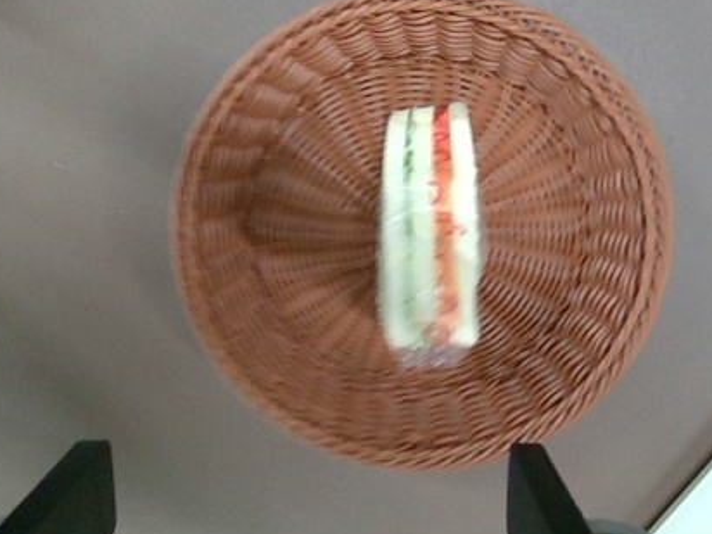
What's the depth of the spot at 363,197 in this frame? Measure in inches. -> around 16.9 inches
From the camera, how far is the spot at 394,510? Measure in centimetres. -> around 50.5 centimetres
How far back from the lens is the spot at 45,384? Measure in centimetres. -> around 50.2 centimetres
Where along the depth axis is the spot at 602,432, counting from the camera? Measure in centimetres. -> around 47.4 centimetres
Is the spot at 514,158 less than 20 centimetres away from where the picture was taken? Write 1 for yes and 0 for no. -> 0
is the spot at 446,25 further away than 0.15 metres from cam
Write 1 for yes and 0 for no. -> 1
